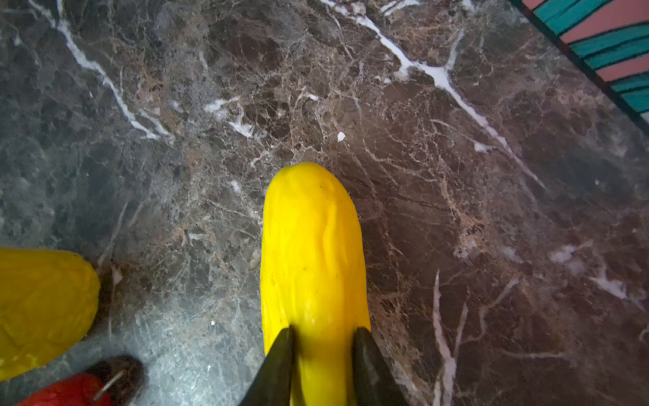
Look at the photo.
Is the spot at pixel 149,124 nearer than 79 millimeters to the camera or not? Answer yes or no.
no
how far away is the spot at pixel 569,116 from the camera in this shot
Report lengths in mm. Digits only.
158
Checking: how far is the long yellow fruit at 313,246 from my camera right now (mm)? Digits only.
93
